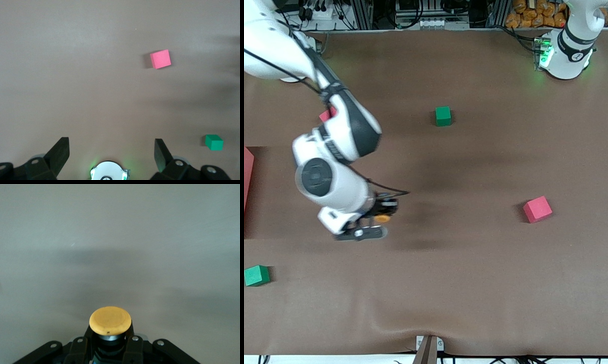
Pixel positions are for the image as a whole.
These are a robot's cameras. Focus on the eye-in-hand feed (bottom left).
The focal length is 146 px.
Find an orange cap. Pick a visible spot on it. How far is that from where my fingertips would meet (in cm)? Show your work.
Where the fingertips would meet: at (111, 327), depth ~ 16.4 cm
Orange cap: at (110, 321), depth ~ 13.4 cm
Ahead = object depth - fingertip depth = 13.4 - 16.4 = -3.0 cm
Right of the fingertips ~ 0.1 cm
Down from the fingertips ~ -1.7 cm
Distance = sqrt(ahead**2 + right**2 + down**2) = sqrt((-3.0)**2 + 0.1**2 + (-1.7)**2) = 3.4 cm
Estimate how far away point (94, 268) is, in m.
0.293
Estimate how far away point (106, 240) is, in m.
0.278
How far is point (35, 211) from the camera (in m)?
0.293
